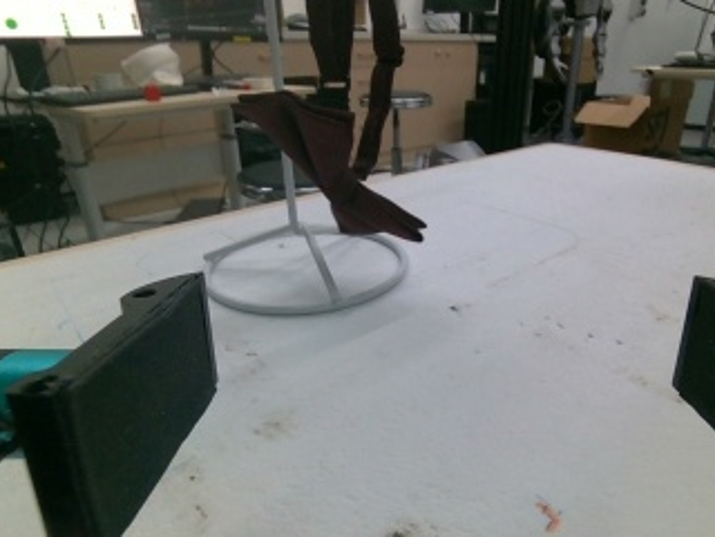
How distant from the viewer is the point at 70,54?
2.11m

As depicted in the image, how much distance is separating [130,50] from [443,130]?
6.573 feet

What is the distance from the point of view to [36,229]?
2331 millimetres

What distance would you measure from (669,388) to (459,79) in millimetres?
3387

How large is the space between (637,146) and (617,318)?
2.33 metres

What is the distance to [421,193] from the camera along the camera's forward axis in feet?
1.61

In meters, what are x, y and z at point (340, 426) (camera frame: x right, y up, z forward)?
(-0.006, -0.064, 0.197)

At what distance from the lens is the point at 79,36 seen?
58.44 inches

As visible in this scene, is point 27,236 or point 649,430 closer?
point 649,430

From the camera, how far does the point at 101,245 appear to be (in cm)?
39.1

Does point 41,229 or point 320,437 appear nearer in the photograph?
point 320,437

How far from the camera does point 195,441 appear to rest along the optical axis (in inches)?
7.60

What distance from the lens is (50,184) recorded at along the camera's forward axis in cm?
238.7

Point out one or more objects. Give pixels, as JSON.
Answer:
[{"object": "white wire stand", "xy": [307, 274]}, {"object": "dark maroon bow tie", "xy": [334, 157]}]

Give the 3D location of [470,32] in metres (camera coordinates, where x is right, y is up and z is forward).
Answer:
(0.779, 1.625, 3.278)

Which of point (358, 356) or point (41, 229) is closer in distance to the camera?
point (358, 356)

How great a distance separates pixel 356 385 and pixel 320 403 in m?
0.02

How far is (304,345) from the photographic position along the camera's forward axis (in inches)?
9.87
